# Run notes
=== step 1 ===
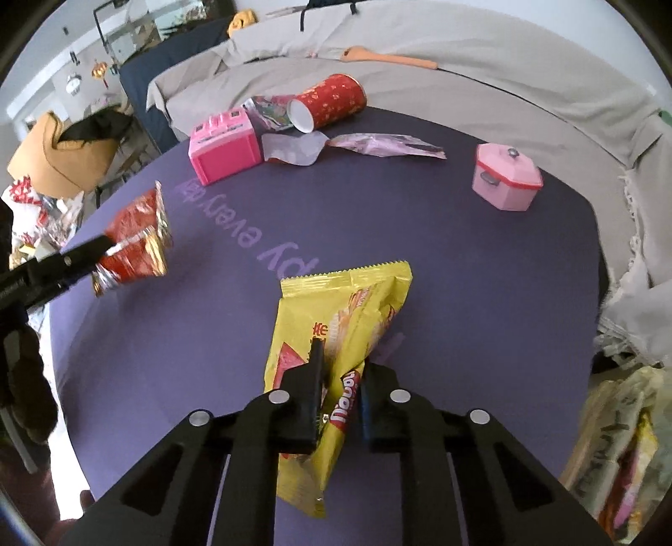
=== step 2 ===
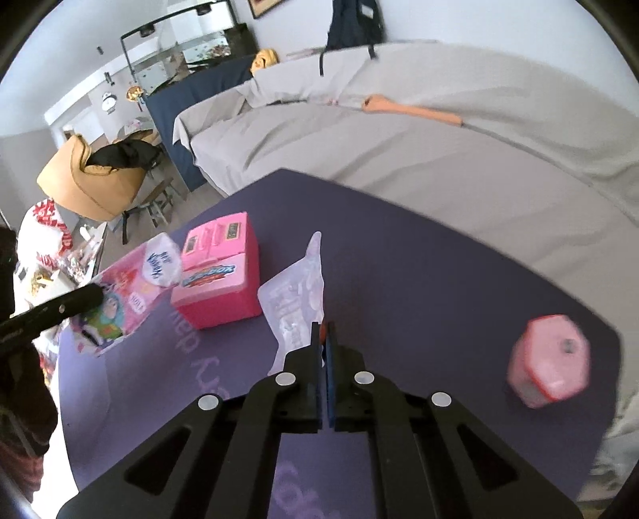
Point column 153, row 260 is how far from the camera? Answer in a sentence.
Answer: The distance between the lens and point column 153, row 260 is 15.9 cm.
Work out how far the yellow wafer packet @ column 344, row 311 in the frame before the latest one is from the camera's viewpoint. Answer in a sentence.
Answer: The yellow wafer packet @ column 344, row 311 in the frame before the latest one has a depth from the camera of 11.9 cm.
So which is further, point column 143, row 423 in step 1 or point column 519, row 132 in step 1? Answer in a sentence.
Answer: Comparing how far point column 143, row 423 in step 1 and point column 519, row 132 in step 1 are from the camera, the farther is point column 519, row 132 in step 1.
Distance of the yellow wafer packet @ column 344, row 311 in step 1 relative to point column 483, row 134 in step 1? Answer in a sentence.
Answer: Between point column 483, row 134 in step 1 and the yellow wafer packet @ column 344, row 311 in step 1, the distance is 39.7 cm.
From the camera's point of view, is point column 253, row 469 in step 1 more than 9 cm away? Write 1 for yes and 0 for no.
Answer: 0
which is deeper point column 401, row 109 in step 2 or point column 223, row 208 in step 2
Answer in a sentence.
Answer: Of point column 401, row 109 in step 2 and point column 223, row 208 in step 2, the one sitting further away is point column 401, row 109 in step 2.
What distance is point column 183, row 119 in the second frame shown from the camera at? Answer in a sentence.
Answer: The distance between the lens and point column 183, row 119 in the second frame shown is 128.3 cm.
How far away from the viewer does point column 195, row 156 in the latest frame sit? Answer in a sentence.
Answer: The depth at point column 195, row 156 in the latest frame is 136.4 cm.
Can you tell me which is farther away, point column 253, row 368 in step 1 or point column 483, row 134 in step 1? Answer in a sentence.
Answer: Of point column 253, row 368 in step 1 and point column 483, row 134 in step 1, the more remote from the camera is point column 483, row 134 in step 1.
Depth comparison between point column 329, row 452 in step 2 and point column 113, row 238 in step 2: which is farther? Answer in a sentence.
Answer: Of point column 329, row 452 in step 2 and point column 113, row 238 in step 2, the camera is farther from point column 113, row 238 in step 2.
